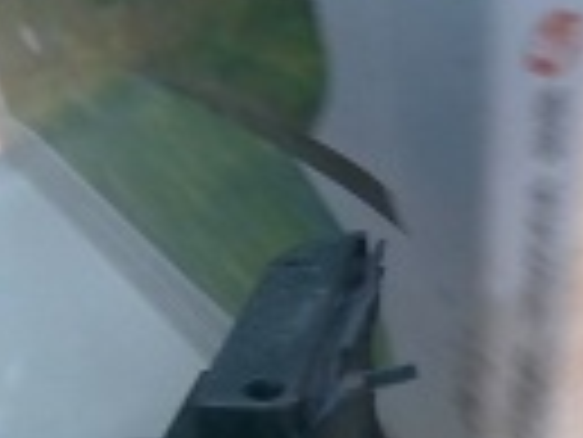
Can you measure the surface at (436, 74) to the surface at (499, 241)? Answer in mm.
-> 21mm.
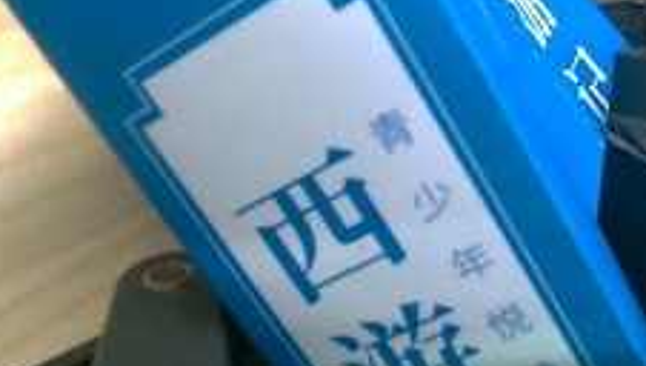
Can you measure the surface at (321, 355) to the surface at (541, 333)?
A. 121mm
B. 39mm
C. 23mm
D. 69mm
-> C
